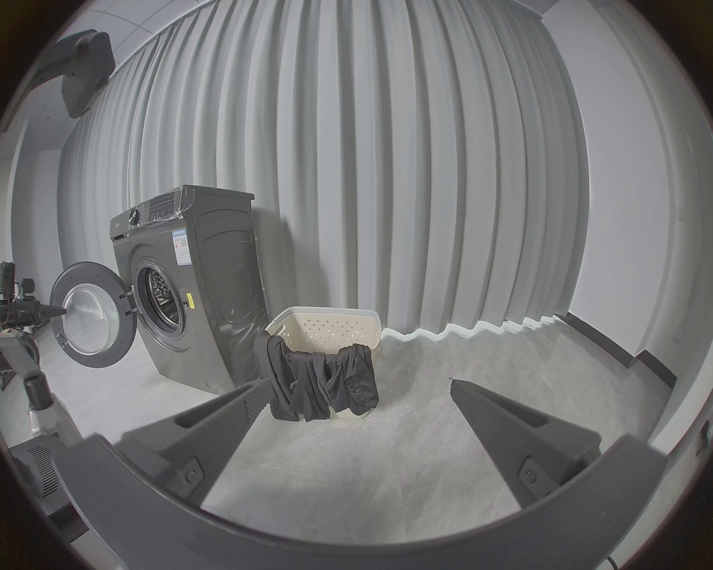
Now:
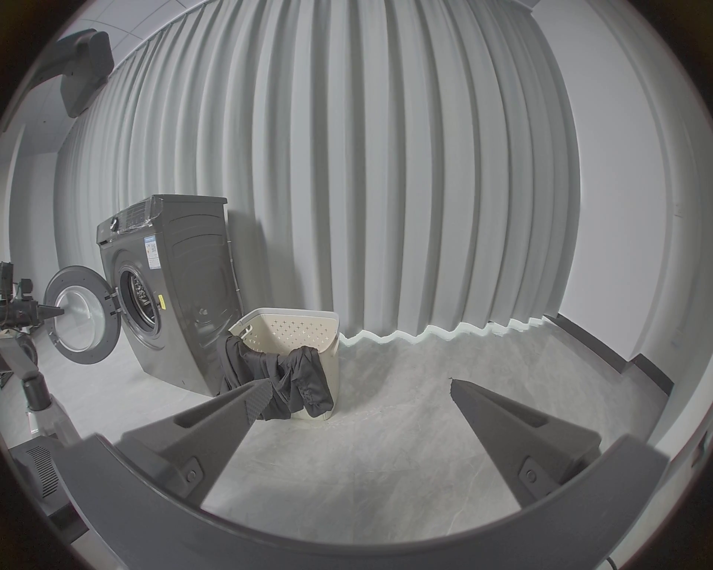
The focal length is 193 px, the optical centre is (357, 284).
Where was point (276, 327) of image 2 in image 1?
[309, 326]
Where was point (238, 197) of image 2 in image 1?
[263, 194]
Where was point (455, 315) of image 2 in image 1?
[475, 314]
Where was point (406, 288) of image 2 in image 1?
[429, 288]
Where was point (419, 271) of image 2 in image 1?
[444, 270]
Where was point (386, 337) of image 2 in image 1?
[409, 335]
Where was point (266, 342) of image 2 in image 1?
[298, 341]
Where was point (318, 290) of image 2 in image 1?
[345, 290]
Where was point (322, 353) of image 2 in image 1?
[372, 350]
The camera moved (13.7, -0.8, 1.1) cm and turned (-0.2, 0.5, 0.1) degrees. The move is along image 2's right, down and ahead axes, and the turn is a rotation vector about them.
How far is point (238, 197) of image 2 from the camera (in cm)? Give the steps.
Match in image 1: (263, 194)
Lens distortion: too large to triangulate
Depth by eye ≈ 87.8 cm
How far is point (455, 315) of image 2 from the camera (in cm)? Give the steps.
Match in image 1: (475, 314)
Lens distortion: too large to triangulate
Depth by eye ≈ 110.9 cm
